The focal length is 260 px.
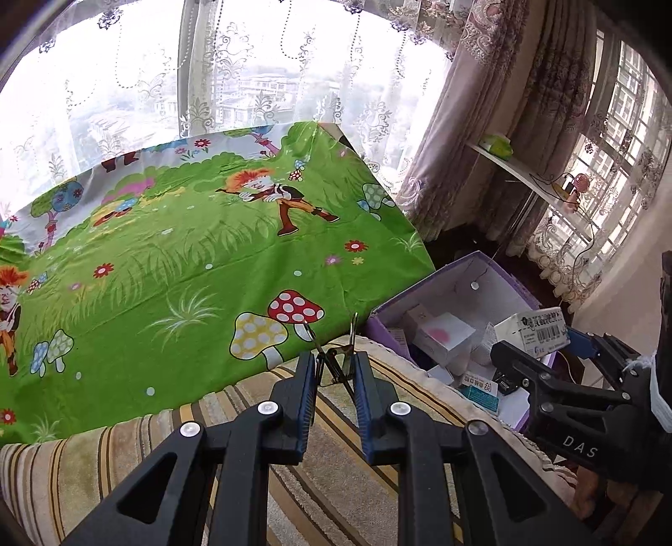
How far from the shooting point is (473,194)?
4.505 feet

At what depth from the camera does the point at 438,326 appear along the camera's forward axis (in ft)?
1.245

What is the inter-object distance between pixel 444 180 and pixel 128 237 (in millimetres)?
1181

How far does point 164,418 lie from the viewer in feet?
0.528

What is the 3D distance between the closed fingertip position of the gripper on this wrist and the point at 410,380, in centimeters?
10.3

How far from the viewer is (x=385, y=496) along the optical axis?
10.6 centimetres

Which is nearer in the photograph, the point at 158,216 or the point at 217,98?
the point at 158,216

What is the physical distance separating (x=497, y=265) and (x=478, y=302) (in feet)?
0.307

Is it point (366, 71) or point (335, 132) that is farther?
point (366, 71)

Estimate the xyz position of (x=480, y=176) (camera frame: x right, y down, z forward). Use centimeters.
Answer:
(89.3, -68.6, 126.0)

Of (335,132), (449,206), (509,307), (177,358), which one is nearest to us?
(177,358)

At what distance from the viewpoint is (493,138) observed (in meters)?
0.797

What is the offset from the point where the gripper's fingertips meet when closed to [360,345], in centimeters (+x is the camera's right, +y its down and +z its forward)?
(3.0, 2.1, 13.0)

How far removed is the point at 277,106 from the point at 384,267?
61.5 cm

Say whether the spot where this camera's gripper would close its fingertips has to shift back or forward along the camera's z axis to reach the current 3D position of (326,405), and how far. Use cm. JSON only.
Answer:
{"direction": "forward", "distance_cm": 3.6}

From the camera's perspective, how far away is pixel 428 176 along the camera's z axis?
3.253 ft

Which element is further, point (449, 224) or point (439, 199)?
point (449, 224)

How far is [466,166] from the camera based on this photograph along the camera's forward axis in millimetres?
1057

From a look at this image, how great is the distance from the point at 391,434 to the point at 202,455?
2.23 inches

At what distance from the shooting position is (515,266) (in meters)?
1.516

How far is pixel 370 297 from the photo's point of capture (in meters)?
0.329

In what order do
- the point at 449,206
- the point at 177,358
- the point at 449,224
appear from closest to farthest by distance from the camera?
the point at 177,358, the point at 449,206, the point at 449,224

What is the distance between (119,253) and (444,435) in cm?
45.9

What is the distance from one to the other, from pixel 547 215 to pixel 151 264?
1.988 meters

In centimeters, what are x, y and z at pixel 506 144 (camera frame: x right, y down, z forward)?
(75.8, -63.4, 79.8)

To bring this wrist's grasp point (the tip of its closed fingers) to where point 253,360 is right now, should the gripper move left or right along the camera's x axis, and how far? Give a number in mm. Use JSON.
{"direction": "left", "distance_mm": 79}

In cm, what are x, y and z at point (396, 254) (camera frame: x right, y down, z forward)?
(10.1, -5.6, 39.1)
